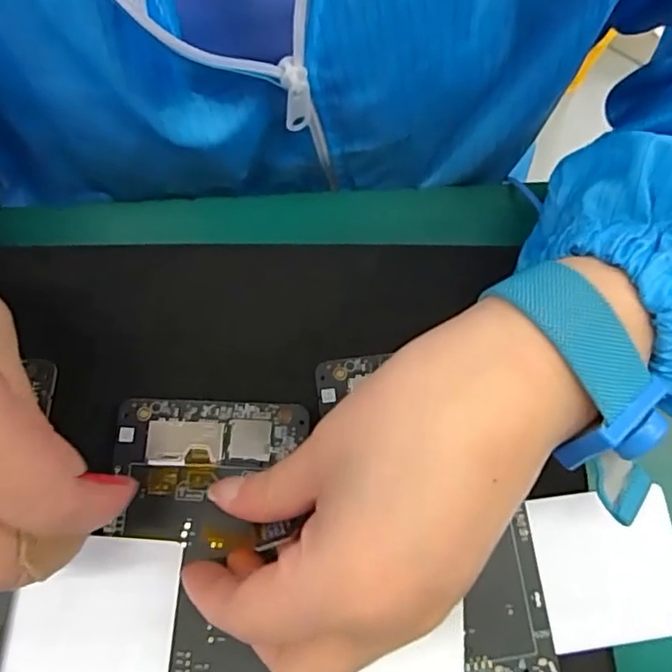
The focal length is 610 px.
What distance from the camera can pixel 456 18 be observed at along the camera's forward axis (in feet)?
0.73

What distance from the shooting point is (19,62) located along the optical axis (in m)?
0.23

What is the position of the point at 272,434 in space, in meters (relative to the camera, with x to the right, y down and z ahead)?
(-0.024, 0.037, 0.229)

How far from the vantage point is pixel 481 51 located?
0.786 feet

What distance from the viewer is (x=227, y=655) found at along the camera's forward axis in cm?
20.8

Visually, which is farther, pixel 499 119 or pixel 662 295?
pixel 499 119

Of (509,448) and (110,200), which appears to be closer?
(509,448)

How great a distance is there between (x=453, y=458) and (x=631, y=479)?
0.263 ft

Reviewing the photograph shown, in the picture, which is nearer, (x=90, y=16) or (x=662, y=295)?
(x=662, y=295)

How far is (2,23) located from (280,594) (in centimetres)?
21.4

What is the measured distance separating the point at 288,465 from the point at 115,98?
0.15 m

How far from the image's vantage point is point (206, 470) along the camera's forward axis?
0.22m

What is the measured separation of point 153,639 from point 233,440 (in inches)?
2.88

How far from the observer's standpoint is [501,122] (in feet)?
0.89

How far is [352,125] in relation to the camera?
0.870ft

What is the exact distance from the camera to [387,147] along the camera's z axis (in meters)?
0.28

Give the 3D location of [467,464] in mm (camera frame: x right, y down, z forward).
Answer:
(34, 34, 159)

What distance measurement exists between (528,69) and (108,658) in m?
0.27

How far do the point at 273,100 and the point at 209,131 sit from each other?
2.9 centimetres

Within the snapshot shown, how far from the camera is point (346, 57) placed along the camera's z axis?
23.2 centimetres

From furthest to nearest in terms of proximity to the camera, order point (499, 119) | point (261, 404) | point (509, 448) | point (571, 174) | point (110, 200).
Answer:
point (110, 200) → point (499, 119) → point (261, 404) → point (571, 174) → point (509, 448)

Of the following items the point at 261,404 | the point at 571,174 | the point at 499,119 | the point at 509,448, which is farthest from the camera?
the point at 499,119

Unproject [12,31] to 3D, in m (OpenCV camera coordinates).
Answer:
(-0.116, -0.108, 0.218)
